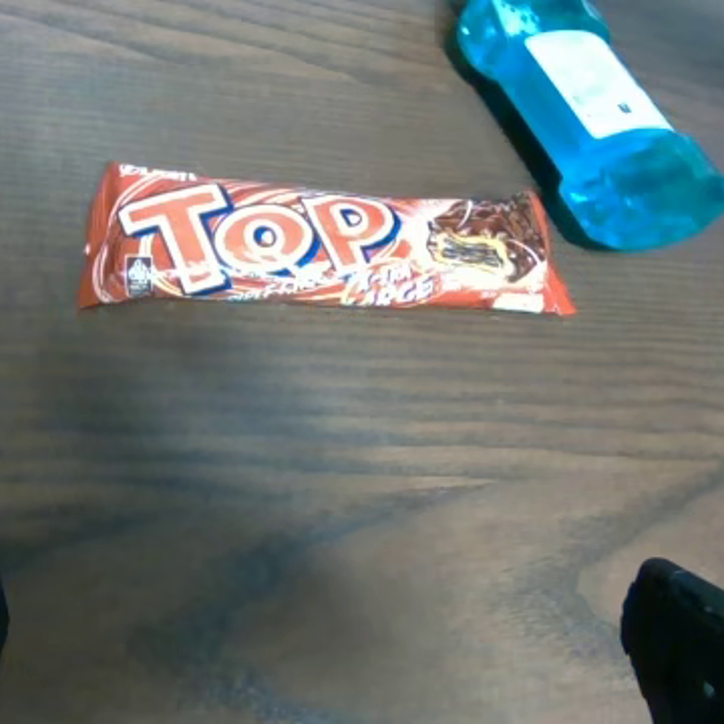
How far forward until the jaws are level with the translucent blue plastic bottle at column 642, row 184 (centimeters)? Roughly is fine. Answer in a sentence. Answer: Along where the gripper points, the separation between its tips and the translucent blue plastic bottle at column 642, row 184 is 19 cm.
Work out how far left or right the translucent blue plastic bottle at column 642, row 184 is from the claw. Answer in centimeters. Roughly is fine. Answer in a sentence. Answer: The side-to-side move that centers the gripper on the translucent blue plastic bottle at column 642, row 184 is 13 cm to the right.
